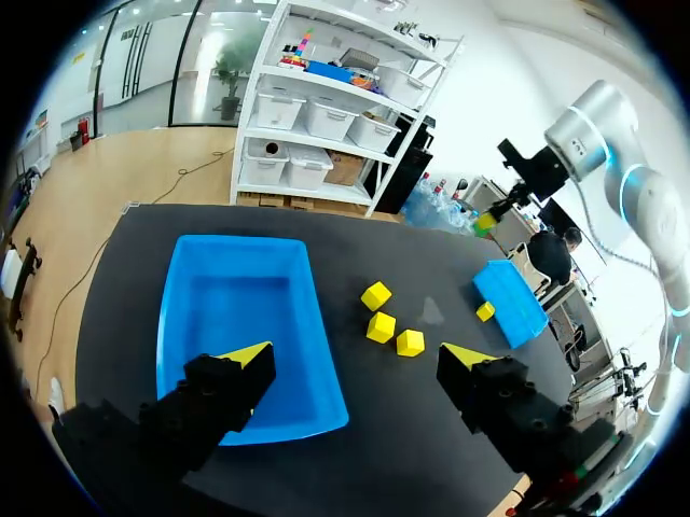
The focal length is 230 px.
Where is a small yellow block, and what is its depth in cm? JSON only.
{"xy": [377, 295], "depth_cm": 34.2}
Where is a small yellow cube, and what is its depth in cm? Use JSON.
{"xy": [485, 311], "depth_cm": 43.9}
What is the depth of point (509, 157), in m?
0.261
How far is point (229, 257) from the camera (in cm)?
26.2
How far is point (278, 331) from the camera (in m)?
0.268
